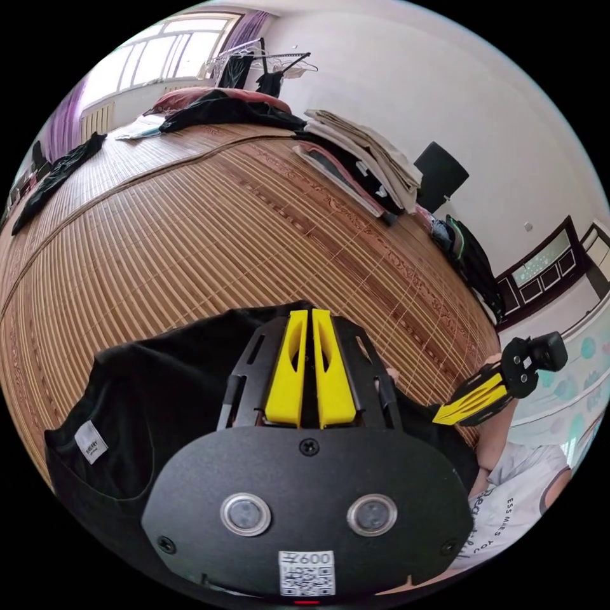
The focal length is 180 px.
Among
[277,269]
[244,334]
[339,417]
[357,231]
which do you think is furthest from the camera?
[357,231]

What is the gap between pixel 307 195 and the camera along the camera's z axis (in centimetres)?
35.4

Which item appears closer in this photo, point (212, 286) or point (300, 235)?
point (212, 286)

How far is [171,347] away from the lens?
154 mm

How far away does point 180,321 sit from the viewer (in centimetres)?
18.1

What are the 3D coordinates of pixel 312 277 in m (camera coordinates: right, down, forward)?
(0.005, -0.054, 0.288)

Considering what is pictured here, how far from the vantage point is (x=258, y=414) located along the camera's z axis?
2.37 inches

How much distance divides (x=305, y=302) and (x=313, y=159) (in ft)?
1.507

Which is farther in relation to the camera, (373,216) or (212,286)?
(373,216)

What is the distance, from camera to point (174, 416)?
135mm

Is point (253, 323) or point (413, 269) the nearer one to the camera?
point (253, 323)

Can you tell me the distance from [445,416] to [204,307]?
438 mm

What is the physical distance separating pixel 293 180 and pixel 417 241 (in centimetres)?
44.4

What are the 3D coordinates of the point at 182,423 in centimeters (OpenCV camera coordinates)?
(-13.3, 11.8, 13.6)

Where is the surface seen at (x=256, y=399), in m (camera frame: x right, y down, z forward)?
(-0.021, 0.036, 0.065)

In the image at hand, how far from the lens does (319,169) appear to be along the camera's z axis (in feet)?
1.395

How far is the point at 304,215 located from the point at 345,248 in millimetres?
106

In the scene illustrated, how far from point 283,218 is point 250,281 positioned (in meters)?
0.158

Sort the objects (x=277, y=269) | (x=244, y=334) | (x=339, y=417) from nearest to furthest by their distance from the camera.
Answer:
(x=339, y=417), (x=244, y=334), (x=277, y=269)

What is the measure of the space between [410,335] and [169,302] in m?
0.410

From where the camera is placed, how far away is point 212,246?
9.38 inches

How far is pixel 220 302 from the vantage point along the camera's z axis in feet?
0.700

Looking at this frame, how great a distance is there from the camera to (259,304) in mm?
236
